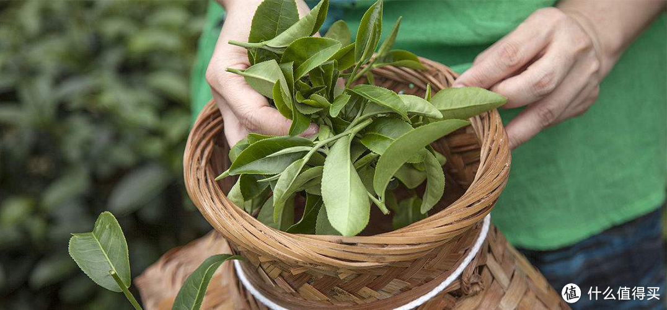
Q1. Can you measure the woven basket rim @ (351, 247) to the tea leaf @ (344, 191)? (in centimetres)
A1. About 3.7 cm

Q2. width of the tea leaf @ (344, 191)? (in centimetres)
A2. About 2.7 cm

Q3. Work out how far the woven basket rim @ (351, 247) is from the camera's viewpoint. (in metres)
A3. About 0.575 m

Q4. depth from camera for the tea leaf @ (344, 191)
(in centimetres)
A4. About 58.6 cm

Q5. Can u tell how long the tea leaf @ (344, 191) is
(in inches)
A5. About 2.5 in

